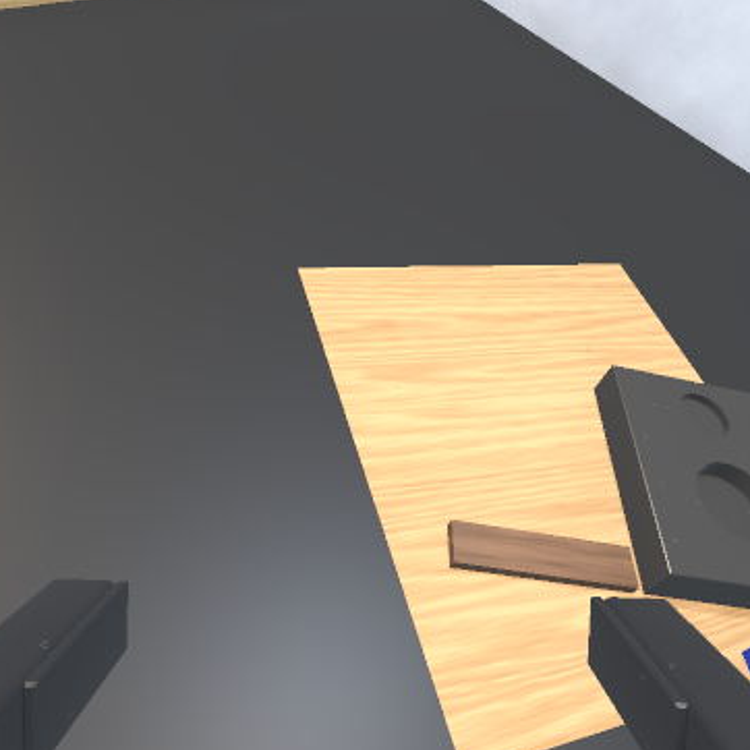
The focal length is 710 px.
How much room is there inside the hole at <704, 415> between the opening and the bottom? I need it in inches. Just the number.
0.2
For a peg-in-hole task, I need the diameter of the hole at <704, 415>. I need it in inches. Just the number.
1.3
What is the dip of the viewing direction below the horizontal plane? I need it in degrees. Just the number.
48
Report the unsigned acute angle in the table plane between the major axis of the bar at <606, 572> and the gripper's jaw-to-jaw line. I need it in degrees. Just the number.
0
